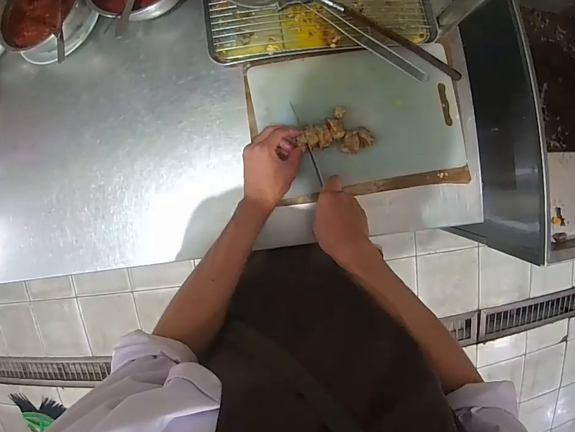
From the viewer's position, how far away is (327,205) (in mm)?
549

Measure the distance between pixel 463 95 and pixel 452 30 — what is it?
5.01 inches

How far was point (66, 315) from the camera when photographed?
154.0 centimetres

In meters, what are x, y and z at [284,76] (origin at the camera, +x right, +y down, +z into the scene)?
(-0.006, -0.234, 0.605)

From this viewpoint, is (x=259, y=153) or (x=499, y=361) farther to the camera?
(x=499, y=361)

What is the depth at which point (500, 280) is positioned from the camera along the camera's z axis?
1530mm

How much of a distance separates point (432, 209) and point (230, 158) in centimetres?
36.2

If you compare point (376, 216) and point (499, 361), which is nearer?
point (376, 216)

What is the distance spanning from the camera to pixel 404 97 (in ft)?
2.017

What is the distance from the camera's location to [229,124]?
619 millimetres

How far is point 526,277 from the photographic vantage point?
1521 mm

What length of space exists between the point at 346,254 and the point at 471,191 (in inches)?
11.94

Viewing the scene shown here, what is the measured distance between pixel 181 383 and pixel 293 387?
96mm

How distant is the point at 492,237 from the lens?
0.789 metres

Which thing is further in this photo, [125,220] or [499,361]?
[499,361]

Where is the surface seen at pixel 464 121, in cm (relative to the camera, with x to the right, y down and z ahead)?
(32.1, -17.6, 62.3)

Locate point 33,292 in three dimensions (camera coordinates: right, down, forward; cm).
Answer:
(-126.9, 35.3, 155.5)

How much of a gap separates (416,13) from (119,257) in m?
0.706

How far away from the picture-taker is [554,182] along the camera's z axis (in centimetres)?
70.3

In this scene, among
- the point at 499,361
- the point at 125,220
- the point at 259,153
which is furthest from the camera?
the point at 499,361

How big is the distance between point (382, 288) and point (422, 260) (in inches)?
44.99

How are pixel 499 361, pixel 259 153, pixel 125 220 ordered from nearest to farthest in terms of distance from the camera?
pixel 259 153 < pixel 125 220 < pixel 499 361

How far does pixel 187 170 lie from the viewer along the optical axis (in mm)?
624
